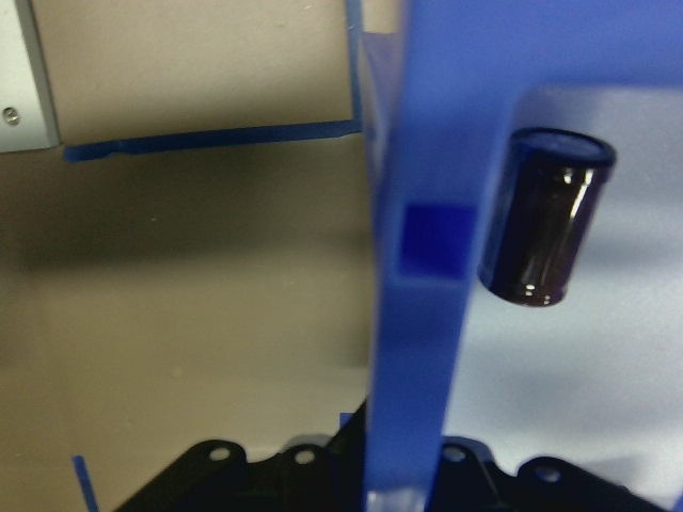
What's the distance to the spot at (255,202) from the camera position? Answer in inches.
12.7 in.
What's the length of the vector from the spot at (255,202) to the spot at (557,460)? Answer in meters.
0.253 m.
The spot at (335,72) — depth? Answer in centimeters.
29.8 cm.
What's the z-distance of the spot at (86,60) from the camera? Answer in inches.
11.8 in.
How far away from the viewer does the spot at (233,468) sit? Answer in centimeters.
10.8 cm.
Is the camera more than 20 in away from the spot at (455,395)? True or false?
False.
